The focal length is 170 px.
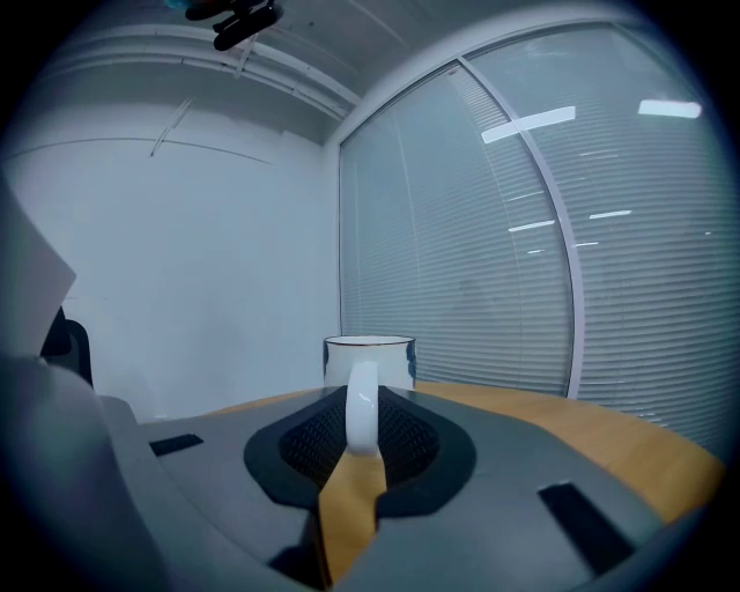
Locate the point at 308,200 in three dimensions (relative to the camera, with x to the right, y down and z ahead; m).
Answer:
(-0.483, -0.772, 1.225)

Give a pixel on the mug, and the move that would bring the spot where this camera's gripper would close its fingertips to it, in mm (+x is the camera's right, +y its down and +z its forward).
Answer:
(370, 353), offset (8, -16, 9)

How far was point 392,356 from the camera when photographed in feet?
0.384

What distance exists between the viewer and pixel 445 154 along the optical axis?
62.6 cm

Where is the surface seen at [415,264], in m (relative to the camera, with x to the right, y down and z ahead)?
(0.202, -0.153, 0.748)

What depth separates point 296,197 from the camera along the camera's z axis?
1159 mm

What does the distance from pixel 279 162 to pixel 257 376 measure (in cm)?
153.3

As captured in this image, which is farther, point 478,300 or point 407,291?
point 407,291

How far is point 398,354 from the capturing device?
11.9cm

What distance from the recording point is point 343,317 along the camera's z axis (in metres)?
1.097

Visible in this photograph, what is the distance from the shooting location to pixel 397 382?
4.50 inches

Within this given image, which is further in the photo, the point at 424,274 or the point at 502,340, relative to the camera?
the point at 424,274

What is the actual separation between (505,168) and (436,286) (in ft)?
1.765

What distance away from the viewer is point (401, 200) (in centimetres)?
80.1

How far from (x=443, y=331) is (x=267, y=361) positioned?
0.953m

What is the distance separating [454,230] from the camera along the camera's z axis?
62.1cm

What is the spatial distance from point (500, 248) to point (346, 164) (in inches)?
48.79

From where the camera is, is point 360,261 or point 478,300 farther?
point 360,261
